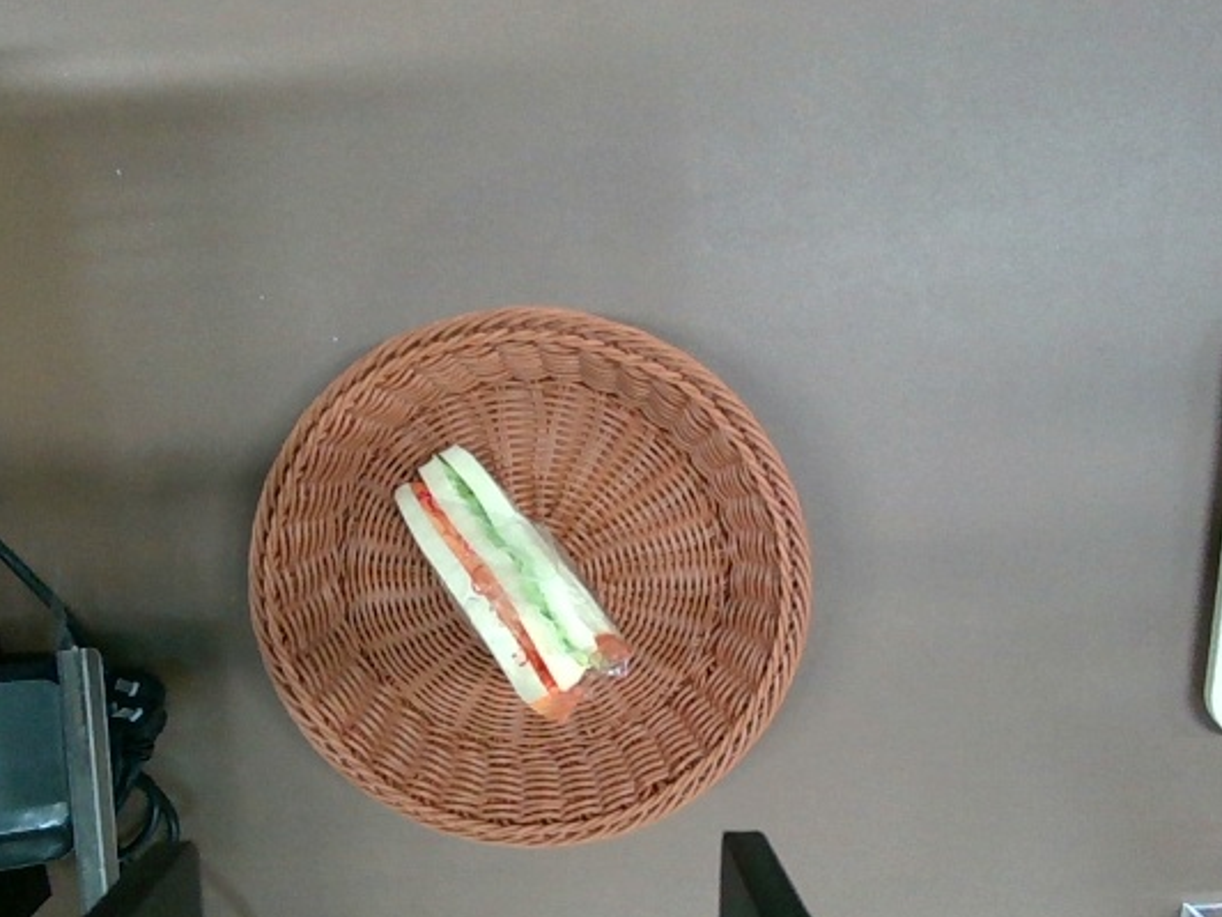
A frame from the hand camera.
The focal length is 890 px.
the reddish-brown wicker basket_width: 11.4 inches
viewer distance to the sandwich: 16.3 inches
the sandwich physical width: 2.0 inches
